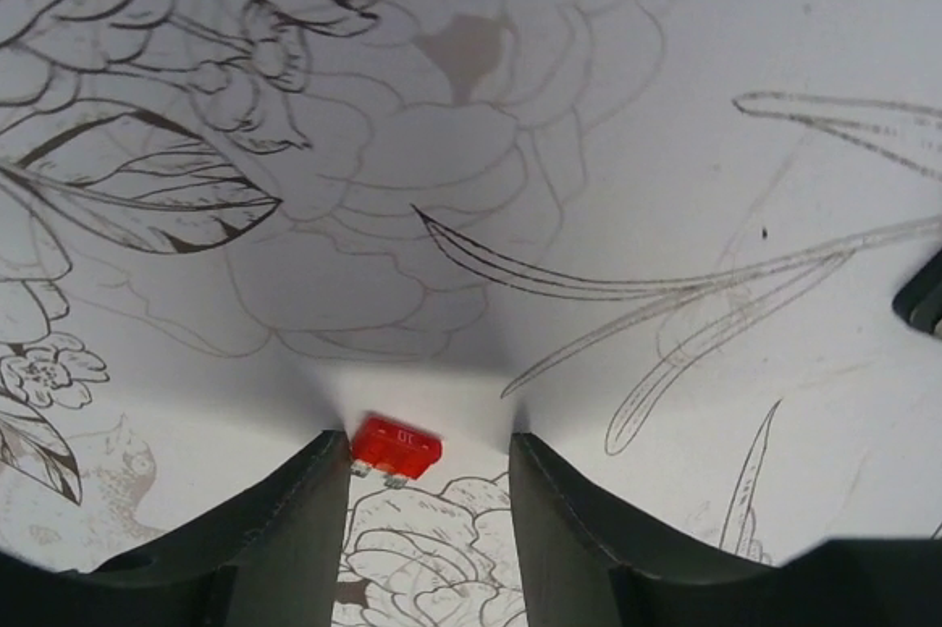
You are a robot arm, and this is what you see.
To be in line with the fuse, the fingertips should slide 4mm to the left.
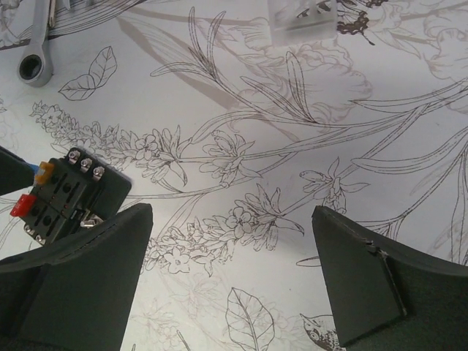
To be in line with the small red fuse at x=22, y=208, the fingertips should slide 163mm to the left.
